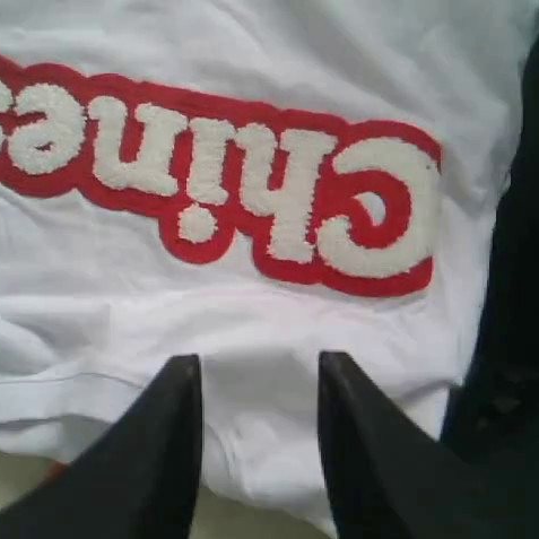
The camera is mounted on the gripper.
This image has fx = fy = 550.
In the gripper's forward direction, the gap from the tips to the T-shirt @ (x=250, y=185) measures 16.4 cm.
